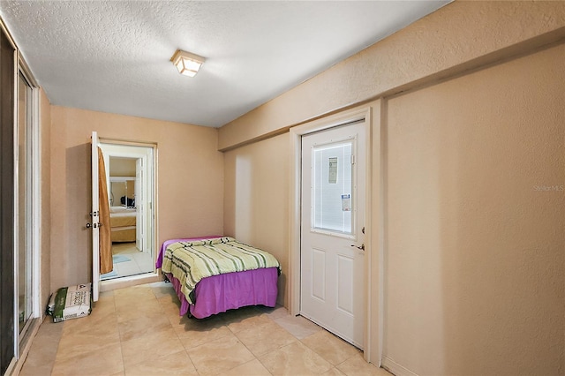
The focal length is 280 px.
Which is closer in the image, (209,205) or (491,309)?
(491,309)

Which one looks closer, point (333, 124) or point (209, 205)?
point (333, 124)

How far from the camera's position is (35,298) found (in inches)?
105

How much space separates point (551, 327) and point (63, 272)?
14.9 feet

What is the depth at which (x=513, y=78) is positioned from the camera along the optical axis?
1.47 m

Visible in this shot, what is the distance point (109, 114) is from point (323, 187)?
3051 millimetres

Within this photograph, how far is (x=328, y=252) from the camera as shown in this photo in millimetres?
2670

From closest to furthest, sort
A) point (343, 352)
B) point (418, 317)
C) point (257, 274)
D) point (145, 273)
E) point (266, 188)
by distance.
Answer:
point (418, 317)
point (343, 352)
point (257, 274)
point (266, 188)
point (145, 273)

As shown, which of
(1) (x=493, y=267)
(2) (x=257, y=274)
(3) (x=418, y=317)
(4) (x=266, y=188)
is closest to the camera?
(1) (x=493, y=267)

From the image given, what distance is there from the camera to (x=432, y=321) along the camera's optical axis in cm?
181

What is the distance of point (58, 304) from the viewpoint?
9.52 feet

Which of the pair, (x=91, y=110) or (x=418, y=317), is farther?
(x=91, y=110)

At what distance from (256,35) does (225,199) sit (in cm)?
305

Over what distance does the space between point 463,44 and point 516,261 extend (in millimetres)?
1210

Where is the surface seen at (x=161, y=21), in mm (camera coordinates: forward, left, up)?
(1726, 758, 1039)

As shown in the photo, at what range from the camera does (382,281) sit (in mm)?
2090

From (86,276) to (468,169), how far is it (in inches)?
169

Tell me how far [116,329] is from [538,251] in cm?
331

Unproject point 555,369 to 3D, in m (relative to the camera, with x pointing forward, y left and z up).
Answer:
(1.33, -1.31, -0.87)

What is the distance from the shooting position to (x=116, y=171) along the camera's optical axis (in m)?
7.77

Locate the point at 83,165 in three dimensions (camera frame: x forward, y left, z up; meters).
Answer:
(3.56, 2.56, 0.29)

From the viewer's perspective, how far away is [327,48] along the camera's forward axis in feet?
6.74

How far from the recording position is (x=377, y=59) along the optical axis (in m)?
2.01
